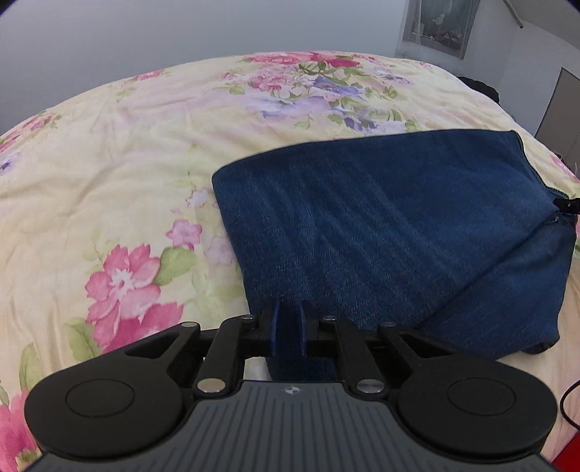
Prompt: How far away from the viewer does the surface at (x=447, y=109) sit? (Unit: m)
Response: 0.437 m.

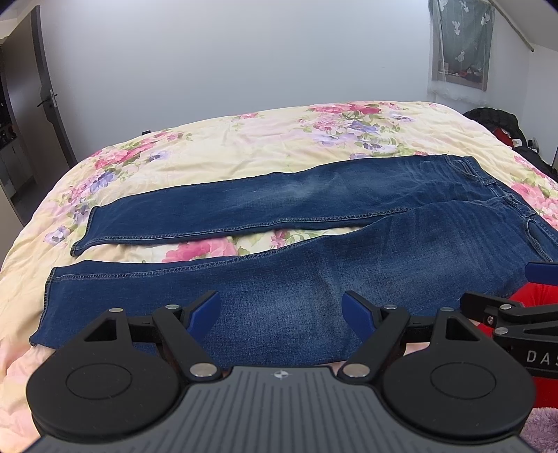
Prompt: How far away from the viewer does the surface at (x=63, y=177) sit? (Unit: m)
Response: 0.692 m.

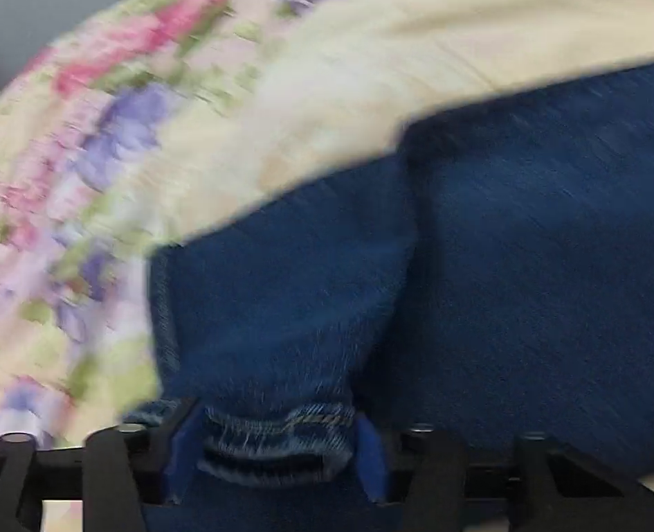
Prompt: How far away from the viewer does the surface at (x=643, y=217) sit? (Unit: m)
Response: 0.177 m.

